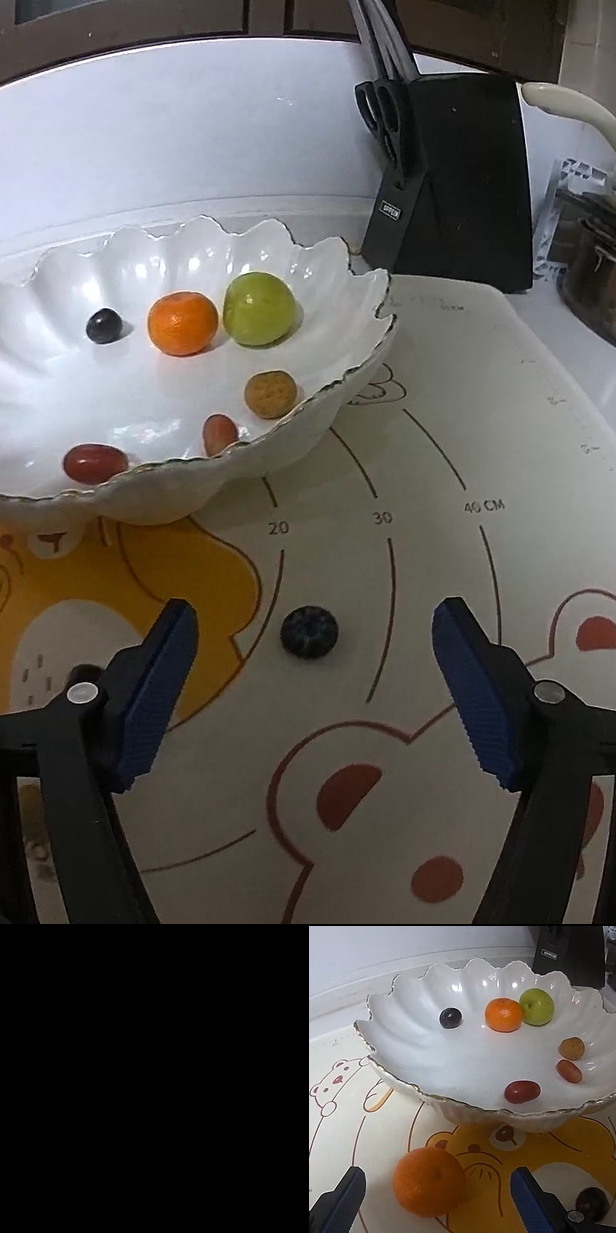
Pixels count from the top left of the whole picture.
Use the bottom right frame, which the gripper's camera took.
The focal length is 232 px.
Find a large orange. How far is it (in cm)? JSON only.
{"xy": [428, 1180], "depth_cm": 13.2}
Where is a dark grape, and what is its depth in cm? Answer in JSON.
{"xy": [592, 1201], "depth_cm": 12.3}
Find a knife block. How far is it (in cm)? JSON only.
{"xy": [568, 942], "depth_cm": 28.0}
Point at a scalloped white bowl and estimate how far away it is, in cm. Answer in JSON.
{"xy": [401, 1048], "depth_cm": 23.8}
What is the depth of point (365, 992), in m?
0.37
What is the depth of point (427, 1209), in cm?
13.1
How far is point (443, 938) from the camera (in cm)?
34.6
